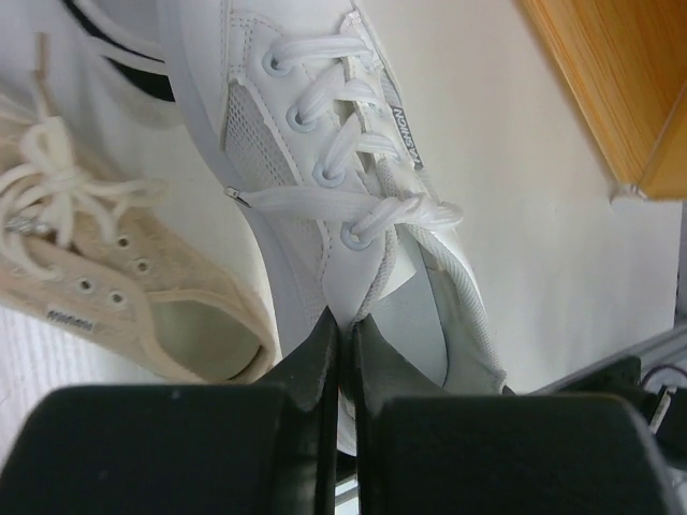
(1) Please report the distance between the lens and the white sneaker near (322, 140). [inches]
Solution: Looks like 5 inches.
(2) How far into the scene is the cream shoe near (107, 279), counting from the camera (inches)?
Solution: Looks like 8 inches.
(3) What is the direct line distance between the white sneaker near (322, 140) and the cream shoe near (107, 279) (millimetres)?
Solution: My estimate is 139 millimetres.
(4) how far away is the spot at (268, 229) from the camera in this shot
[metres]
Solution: The spot at (268, 229) sits about 0.14 metres away.
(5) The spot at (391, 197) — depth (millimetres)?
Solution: Roughly 132 millimetres from the viewpoint.
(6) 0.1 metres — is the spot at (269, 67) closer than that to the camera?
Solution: no
